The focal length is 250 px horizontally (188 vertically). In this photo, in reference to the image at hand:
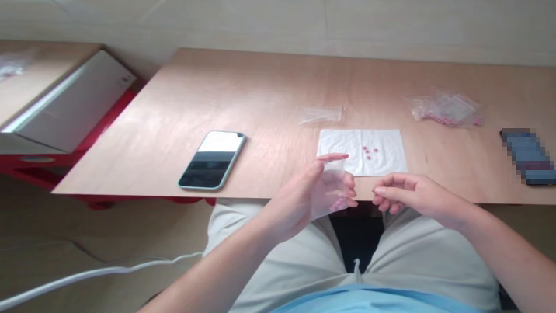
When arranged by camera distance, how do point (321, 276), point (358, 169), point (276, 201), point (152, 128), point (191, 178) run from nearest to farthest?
point (276, 201)
point (321, 276)
point (358, 169)
point (191, 178)
point (152, 128)

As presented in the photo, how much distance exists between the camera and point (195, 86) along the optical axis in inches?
26.75

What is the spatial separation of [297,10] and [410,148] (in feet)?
1.640

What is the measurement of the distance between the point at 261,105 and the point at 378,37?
37.2cm

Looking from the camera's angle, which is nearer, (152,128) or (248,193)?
(248,193)

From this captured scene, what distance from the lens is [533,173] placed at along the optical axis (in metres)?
0.360

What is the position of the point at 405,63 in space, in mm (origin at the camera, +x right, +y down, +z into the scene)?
(343, -345, 613)

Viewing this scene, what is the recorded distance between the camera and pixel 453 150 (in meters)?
0.445

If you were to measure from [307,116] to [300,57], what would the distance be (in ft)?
0.932

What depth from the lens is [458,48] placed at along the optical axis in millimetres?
519

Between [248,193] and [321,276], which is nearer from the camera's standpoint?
[321,276]

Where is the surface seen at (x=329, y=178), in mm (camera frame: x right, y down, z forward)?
(72, 43, 373)

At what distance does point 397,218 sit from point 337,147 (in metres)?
0.228

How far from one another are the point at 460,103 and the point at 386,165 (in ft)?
0.924

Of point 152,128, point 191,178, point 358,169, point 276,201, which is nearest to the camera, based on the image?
point 276,201

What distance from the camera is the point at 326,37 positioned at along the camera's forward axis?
610 millimetres

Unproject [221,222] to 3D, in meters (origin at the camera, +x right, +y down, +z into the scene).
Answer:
(-0.084, 0.142, 0.509)

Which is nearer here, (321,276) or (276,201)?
(276,201)

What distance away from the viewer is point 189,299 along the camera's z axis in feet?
1.059

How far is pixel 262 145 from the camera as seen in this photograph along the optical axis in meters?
0.550

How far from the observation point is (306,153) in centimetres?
51.7

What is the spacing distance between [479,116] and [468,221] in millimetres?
380

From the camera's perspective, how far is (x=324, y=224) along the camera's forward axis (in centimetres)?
55.6
